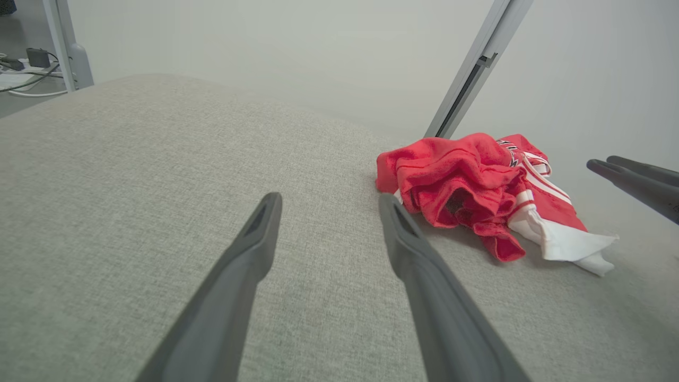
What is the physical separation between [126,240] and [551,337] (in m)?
0.300

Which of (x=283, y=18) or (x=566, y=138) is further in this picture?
(x=566, y=138)

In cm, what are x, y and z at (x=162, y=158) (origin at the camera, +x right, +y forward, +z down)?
(-15.6, 22.7, -1.9)

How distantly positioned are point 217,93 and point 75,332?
1.099 ft

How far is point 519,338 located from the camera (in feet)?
0.575

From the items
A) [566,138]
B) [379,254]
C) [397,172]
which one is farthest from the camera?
[566,138]

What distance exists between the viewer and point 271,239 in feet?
0.273

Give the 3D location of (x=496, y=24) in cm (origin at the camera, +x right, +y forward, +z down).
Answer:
(34.4, 55.6, -34.1)

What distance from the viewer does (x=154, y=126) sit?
0.265 metres

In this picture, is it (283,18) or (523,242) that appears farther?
(283,18)

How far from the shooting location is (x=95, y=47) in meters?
0.682

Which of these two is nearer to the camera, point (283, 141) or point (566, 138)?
point (283, 141)

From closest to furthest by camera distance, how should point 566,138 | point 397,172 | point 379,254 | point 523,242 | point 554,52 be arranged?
point 379,254 < point 397,172 < point 523,242 < point 554,52 < point 566,138

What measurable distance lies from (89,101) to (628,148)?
1119 mm

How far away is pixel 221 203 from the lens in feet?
0.660

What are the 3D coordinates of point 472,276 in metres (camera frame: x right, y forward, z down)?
(0.107, 0.205, 0.077)

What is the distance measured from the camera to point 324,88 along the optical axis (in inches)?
26.45

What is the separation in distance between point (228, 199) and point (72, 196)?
0.105 meters

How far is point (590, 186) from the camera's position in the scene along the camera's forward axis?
722 mm

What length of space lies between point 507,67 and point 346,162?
550 millimetres

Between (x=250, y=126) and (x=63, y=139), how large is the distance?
170 mm

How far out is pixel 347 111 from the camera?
0.699 m

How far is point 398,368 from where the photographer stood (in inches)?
5.62
